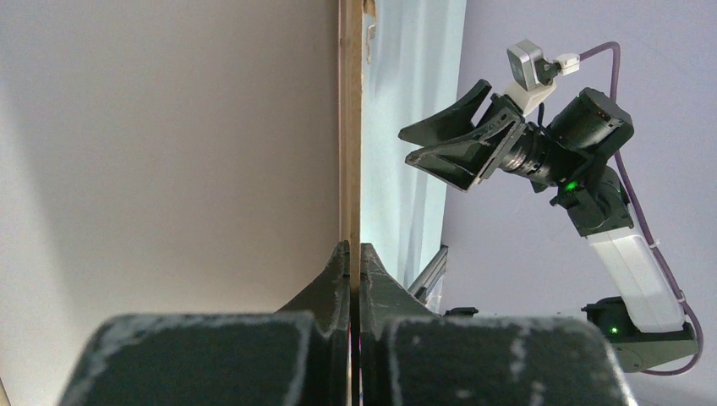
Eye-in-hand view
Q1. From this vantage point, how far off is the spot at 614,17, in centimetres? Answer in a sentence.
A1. The camera is 71.5 cm from the spot at 614,17.

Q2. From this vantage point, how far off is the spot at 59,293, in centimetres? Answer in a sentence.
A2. The camera is 18.2 cm from the spot at 59,293.

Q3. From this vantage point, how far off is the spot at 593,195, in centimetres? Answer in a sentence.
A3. The camera is 43.7 cm from the spot at 593,195.

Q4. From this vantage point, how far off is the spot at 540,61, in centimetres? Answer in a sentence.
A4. The camera is 37.4 cm from the spot at 540,61.

